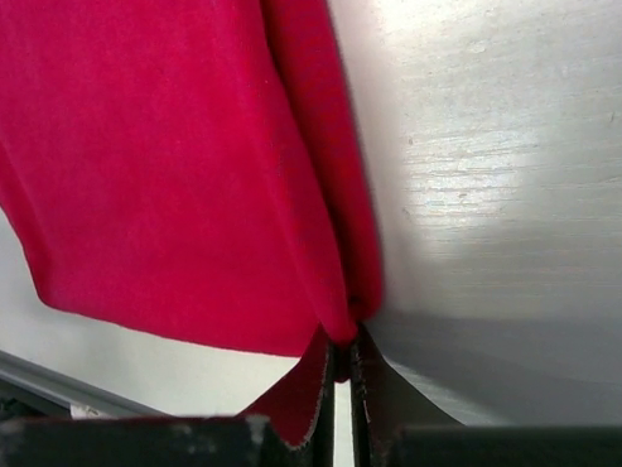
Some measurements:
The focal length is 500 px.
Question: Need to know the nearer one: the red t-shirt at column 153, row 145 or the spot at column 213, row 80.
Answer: The spot at column 213, row 80, I think.

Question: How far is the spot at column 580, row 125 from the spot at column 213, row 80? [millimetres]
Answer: Approximately 92 millimetres.

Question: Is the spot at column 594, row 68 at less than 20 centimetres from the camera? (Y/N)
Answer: Y

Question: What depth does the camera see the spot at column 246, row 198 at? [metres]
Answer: Around 0.147 metres.

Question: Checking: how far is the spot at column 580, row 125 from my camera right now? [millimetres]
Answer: 89 millimetres.

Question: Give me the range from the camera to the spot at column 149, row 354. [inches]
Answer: Close to 9.7 inches.

